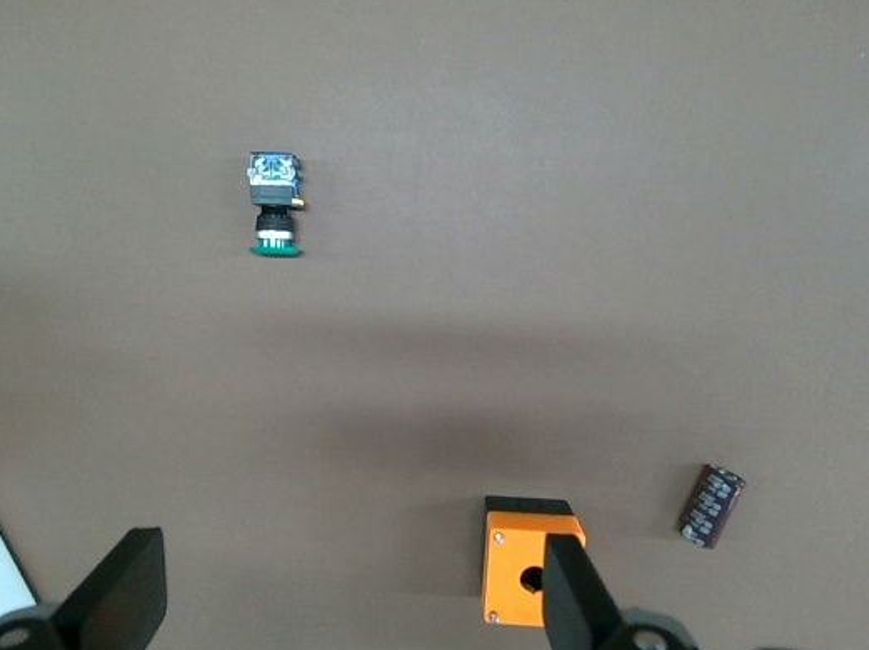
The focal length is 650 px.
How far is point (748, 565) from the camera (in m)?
0.543
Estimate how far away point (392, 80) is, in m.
0.503
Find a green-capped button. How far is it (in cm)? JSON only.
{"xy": [272, 207], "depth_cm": 49.9}
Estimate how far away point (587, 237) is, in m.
0.512
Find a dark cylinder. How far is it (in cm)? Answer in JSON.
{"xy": [711, 505], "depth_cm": 51.2}
